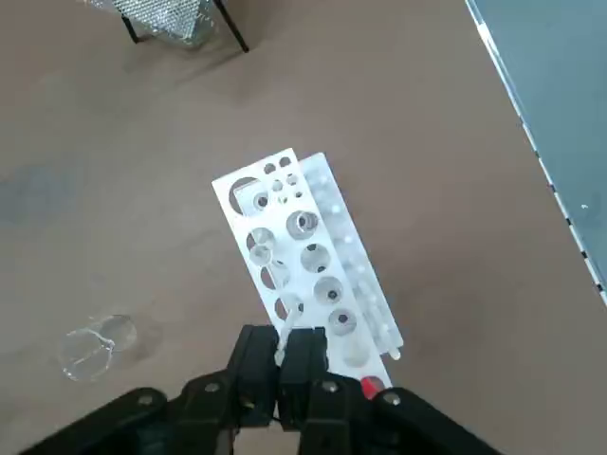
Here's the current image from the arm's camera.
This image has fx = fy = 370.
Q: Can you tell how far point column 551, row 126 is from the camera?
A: 381 millimetres from the camera.
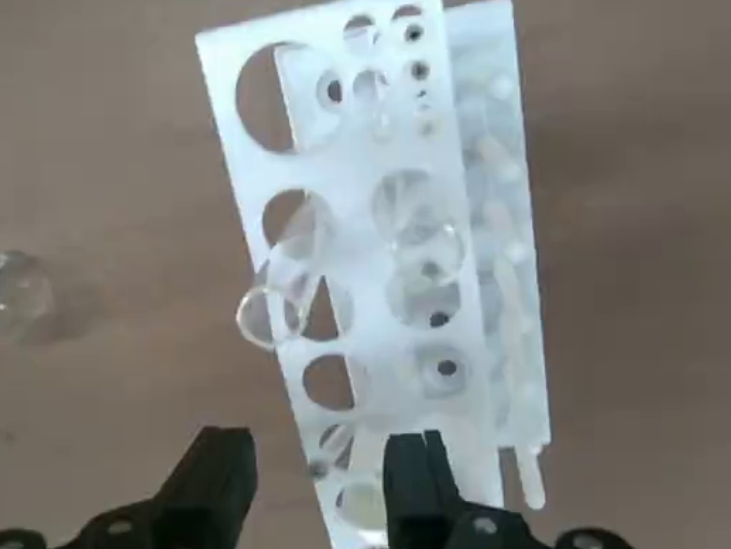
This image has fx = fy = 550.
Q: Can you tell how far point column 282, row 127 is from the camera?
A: 254 millimetres from the camera.
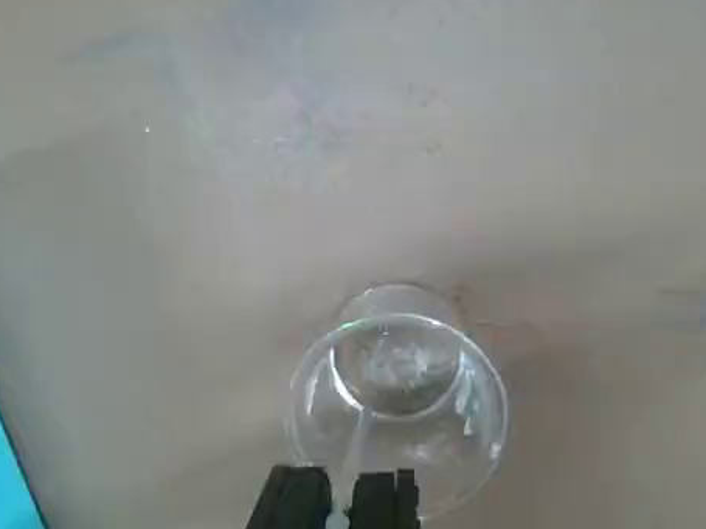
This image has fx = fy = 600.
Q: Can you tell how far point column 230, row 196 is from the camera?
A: 300 millimetres from the camera.
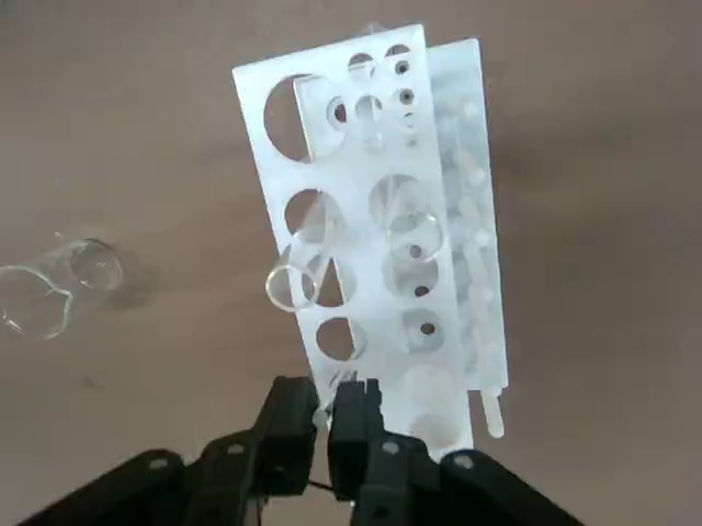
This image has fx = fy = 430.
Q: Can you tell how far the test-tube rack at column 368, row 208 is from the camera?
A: 163 millimetres from the camera.
